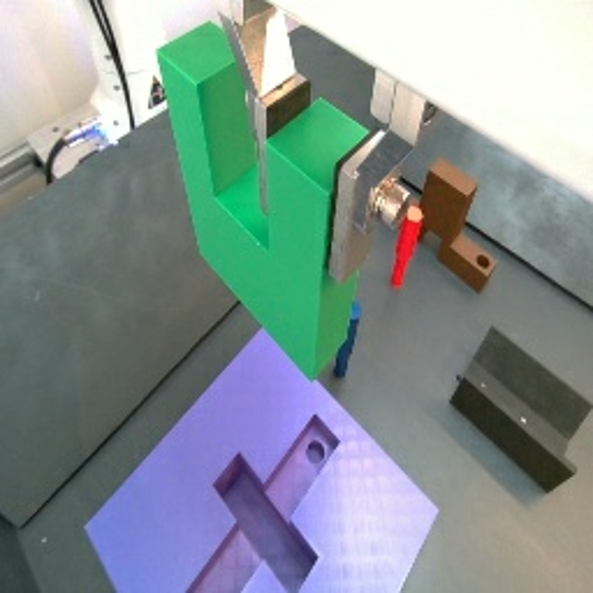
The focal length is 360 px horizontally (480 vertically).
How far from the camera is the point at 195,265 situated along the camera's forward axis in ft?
1.54

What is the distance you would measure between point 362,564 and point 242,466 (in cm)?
13.6

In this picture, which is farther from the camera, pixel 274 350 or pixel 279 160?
pixel 274 350

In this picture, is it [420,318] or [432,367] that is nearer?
[432,367]

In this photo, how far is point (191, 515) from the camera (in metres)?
0.33

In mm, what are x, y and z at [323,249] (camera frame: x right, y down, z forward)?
(13, -15, 141)

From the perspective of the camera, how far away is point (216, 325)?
1.614 feet

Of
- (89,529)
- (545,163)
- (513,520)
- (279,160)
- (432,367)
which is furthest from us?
(432,367)

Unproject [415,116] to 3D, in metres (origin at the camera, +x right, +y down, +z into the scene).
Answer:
(0.035, -0.038, 0.100)

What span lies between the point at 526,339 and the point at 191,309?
447 mm

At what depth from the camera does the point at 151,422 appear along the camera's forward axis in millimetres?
428

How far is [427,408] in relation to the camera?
0.44 meters

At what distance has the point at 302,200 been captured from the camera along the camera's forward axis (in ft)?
0.45

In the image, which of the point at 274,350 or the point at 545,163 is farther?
the point at 274,350

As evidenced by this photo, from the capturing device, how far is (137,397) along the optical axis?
16.91 inches

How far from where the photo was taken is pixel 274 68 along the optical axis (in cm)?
13.4

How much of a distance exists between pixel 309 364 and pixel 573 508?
373 millimetres

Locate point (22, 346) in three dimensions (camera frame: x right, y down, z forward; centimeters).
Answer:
(-27.2, 3.6, 36.5)

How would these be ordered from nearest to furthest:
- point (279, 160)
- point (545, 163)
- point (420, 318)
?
point (545, 163) → point (279, 160) → point (420, 318)

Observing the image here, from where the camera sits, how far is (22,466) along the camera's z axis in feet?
1.19

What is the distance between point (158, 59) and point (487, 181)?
54.7cm

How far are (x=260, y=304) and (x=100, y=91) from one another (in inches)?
21.46

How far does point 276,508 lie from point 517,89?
0.35 metres
